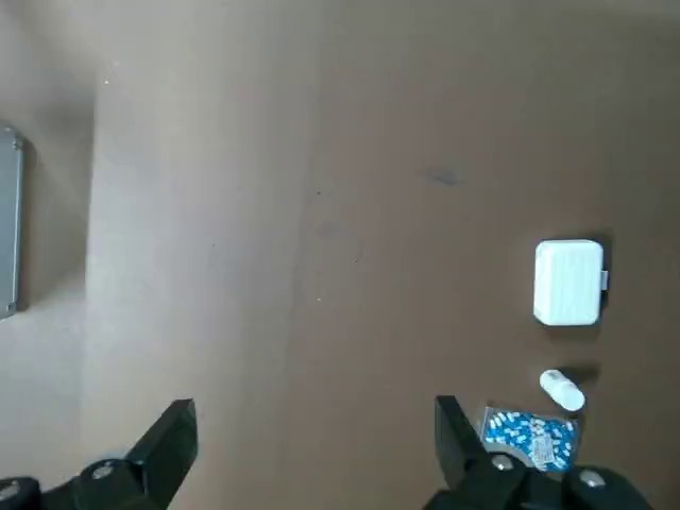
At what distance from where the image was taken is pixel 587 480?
89 millimetres

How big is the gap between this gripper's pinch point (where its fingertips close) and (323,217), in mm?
394

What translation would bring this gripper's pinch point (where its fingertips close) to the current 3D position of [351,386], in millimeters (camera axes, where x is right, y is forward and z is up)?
(22, 415, -125)

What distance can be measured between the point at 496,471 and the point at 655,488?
0.71 metres

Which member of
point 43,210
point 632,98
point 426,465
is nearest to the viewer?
point 632,98

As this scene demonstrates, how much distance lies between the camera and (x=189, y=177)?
52.9cm

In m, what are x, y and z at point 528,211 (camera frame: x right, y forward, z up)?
(0.242, 0.530, 0.058)

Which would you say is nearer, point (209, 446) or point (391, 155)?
point (391, 155)

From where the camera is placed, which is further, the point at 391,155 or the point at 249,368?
the point at 249,368

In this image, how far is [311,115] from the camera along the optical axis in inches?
20.27

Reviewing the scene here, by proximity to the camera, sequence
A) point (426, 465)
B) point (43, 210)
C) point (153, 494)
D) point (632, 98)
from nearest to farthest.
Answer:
1. point (153, 494)
2. point (632, 98)
3. point (43, 210)
4. point (426, 465)

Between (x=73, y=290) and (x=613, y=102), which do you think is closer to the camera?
(x=613, y=102)

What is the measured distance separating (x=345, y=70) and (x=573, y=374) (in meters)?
0.51

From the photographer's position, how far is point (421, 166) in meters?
0.52

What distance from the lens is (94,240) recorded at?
545mm

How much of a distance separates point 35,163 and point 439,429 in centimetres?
61.0

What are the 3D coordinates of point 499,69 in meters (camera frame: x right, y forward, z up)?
(0.195, 0.503, 0.231)

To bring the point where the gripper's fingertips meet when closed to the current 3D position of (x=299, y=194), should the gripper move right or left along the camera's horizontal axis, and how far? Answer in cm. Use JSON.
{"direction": "left", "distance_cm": 4.6}

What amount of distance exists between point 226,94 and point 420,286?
1.145ft

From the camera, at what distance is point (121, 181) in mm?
532

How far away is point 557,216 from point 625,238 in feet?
0.32

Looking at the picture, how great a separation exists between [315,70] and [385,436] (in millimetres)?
500

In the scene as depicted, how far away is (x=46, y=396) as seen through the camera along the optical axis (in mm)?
583

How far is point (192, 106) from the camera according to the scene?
1.691ft

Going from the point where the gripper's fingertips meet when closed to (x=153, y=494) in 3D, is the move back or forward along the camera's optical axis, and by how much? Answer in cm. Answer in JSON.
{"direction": "back", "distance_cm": 4.6}

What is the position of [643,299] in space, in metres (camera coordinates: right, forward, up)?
(0.404, 0.546, -0.057)

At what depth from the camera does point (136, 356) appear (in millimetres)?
570
